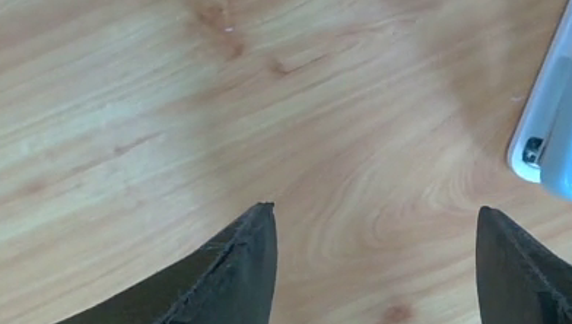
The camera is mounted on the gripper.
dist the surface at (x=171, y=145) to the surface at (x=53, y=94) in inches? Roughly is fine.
I get 2 inches.
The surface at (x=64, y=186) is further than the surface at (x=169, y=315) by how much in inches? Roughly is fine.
by 8 inches
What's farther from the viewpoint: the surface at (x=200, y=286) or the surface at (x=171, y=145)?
It would be the surface at (x=171, y=145).
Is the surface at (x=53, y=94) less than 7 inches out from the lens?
No.
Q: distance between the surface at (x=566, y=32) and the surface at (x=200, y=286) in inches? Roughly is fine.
It comes to 10 inches.
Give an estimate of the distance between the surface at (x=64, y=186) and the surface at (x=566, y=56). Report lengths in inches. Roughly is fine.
My estimate is 9 inches.
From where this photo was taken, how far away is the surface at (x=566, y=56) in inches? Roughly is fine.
Roughly 11 inches.
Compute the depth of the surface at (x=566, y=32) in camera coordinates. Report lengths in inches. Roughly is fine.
11 inches from the camera.
